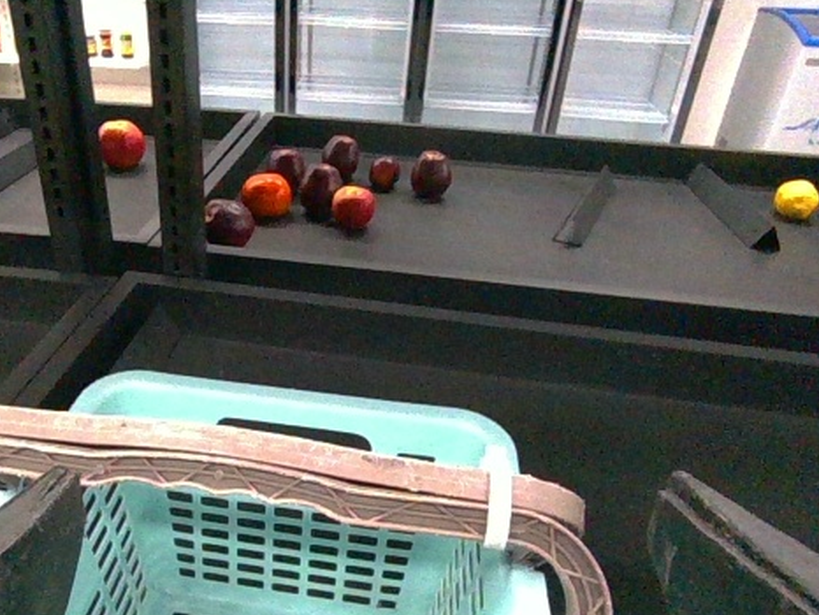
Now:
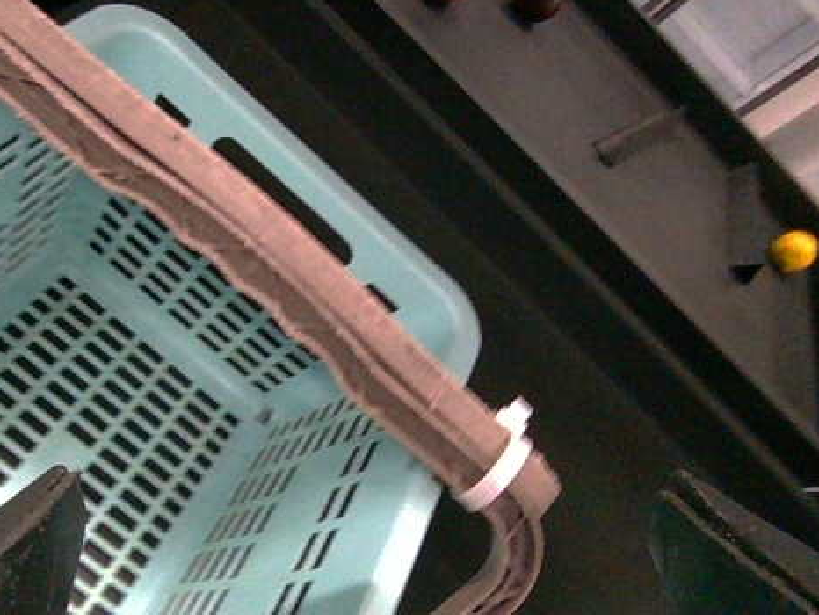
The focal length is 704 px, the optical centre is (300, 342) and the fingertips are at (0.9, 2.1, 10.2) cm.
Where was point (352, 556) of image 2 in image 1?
out of view
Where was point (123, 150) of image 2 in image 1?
[93, 454]
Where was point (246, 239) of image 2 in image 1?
[202, 457]
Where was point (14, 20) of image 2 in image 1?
out of view
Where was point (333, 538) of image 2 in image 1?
out of view
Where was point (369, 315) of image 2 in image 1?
[322, 453]
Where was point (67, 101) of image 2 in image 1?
[44, 446]
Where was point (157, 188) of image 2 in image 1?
[127, 464]
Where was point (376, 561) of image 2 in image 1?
out of view
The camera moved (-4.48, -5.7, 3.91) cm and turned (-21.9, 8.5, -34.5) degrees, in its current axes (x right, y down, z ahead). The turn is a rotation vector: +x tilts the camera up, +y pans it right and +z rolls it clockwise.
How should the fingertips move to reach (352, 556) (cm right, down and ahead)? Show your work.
Match in image 1: out of view, so can't triangulate
Depth by eye ≈ 32.6 cm
Right of the camera = (x − centre x) × depth ÷ focal length = (352 − 300) × 32.6 ÷ 704 = 2.4 cm
Down from the camera = (y − centre y) × depth ÷ focal length = (556 − 342) × 32.6 ÷ 704 = 9.9 cm
From the fingertips = (right, down, depth) − fingertips = (2.4, 9.9, 32.6) − (0.9, 2.1, 10.2) = (1.5, 7.8, 22.4) cm
Would the fingertips close on that exact spot? no
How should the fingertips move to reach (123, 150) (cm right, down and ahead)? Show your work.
Match in image 1: (93, 454)
Lens distortion: small
Corrected for the turn = (93, 454) rotated by (21.9, -8.5, 34.5) degrees = (19, 8)
Disparity in y = 8 − 150 = -142 px
Pixels from centre = 8 − 342 = -334 px
Depth = (focal length × move down − pixels from centre × move ahead) ÷ disparity = (704 × (-5.7) − (-334) × 3.91) ÷ (-142) = (-4012.8 − (-1305.94)) ÷ (-142) = -2706.86 ÷ (-142) = 19.1 cm
Right of the camera = (x − centre x) × depth ÷ focal length = (123 − 300) × 19.1 ÷ 704 = -4.8 cm
Down from the camera = (y − centre y) × depth ÷ focal length = (150 − 342) × 19.1 ÷ 704 = -5.2 cm
From the fingertips = (right, down, depth) − fingertips = (-4.8, -5.2, 19.1) − (0.9, 2.1, 10.2) = (-5.7, -7.3, 8.9) cm
Would the fingertips close on that exact spot? no
